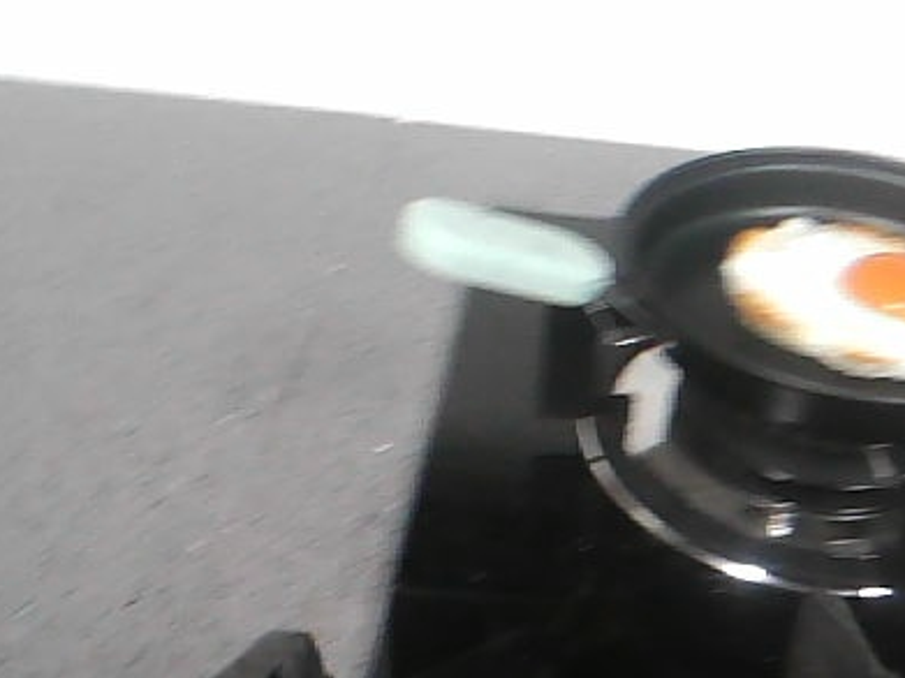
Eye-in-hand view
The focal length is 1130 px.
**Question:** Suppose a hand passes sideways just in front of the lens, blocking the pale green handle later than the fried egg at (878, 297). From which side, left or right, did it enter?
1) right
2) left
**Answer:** 1

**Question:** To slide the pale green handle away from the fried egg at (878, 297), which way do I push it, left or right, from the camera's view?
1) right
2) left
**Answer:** 2

